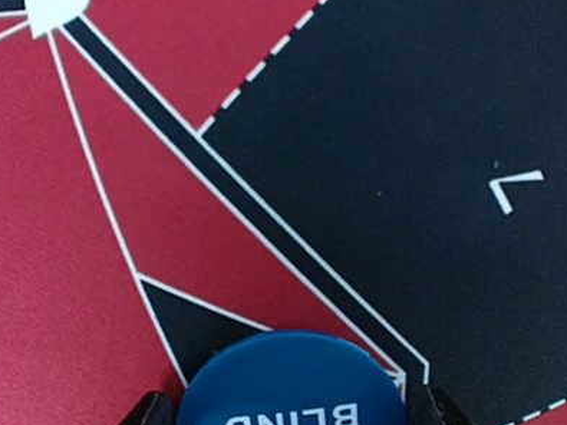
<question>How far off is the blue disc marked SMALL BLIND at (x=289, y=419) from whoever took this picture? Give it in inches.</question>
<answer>approx. 3.7in</answer>
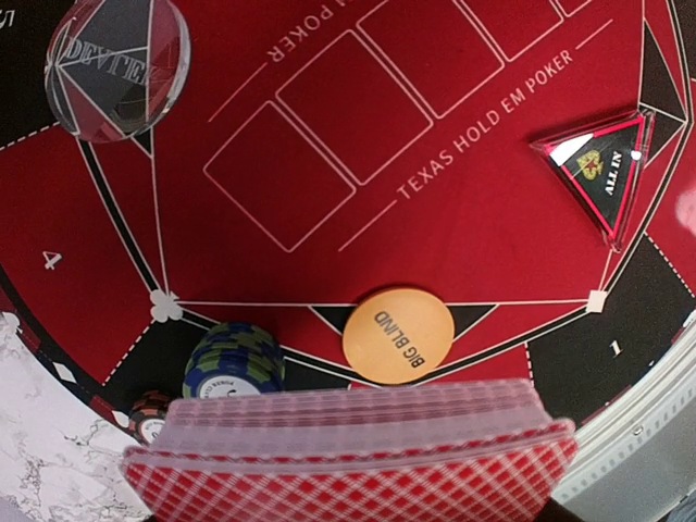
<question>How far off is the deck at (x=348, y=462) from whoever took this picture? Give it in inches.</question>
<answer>approx. 1.6in</answer>
